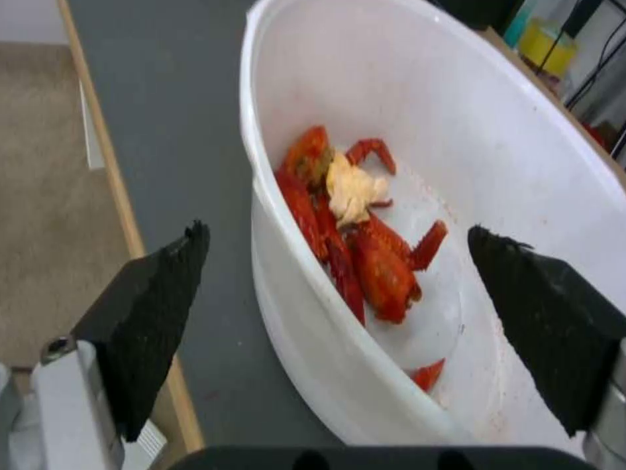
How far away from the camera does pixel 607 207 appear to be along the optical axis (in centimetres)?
18.9

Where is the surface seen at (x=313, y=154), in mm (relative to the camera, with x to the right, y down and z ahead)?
(0, -43, 230)

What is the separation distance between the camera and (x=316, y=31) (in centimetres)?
21.2

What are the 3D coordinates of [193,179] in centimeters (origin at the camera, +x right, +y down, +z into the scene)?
(-8.9, -3.1, 23.9)

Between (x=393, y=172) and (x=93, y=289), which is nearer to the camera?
(x=393, y=172)

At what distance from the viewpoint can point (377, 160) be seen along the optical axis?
0.275 metres

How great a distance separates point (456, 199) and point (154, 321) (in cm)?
24.1

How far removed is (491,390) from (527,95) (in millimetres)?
156

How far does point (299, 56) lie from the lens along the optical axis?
0.694 feet

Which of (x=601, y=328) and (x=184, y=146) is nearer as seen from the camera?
(x=601, y=328)

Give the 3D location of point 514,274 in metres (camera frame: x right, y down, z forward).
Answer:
(0.064, 0.009, 0.101)

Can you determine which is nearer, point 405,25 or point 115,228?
point 405,25

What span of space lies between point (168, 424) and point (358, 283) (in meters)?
0.775

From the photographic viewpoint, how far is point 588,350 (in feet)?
0.248

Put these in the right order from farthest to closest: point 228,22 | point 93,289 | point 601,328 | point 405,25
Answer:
1. point 93,289
2. point 228,22
3. point 405,25
4. point 601,328

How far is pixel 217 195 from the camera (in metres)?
0.240

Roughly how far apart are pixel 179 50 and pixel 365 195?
8.08 inches

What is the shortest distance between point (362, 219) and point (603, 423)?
158 millimetres

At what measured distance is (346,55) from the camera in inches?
9.18

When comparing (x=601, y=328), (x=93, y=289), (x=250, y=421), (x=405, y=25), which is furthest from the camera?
(x=93, y=289)

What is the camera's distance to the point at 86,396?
6.5cm

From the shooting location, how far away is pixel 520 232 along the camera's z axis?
0.229 m

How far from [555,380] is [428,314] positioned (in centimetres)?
14.2
